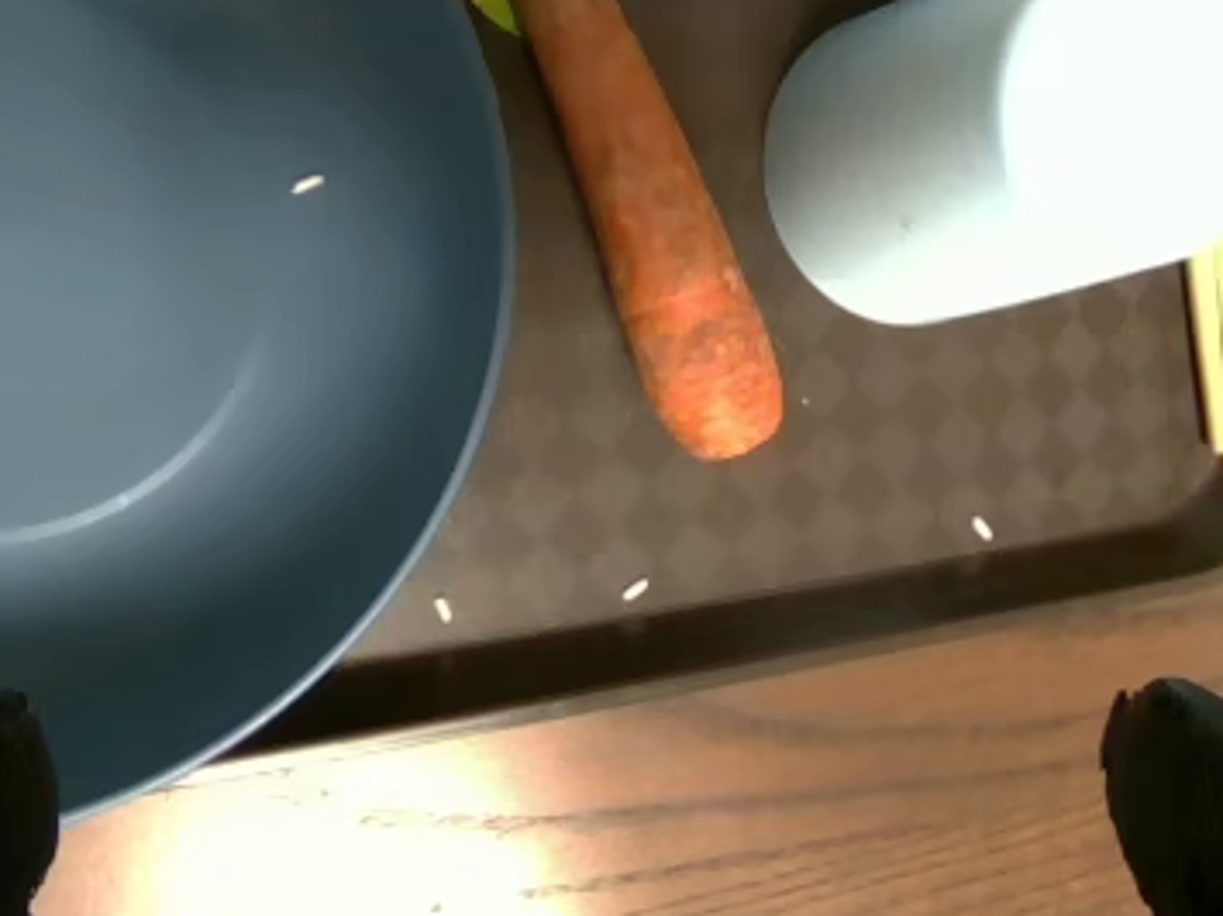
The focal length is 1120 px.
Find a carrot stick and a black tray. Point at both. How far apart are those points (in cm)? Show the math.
Carrot stick: at (683, 297), depth ≈ 23.0 cm
Black tray: at (990, 480), depth ≈ 27.6 cm
Difference in the image plane ≈ 9.1 cm
Depth difference = 27.6 − 23.0 = 4.6 cm
Distance = √(difference in the image plane² + depth difference²) = √(9.1² + 4.6²) = 10.2 cm
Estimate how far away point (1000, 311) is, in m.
0.276
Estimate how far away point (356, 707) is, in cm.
23.7
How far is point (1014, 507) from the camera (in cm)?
27.8
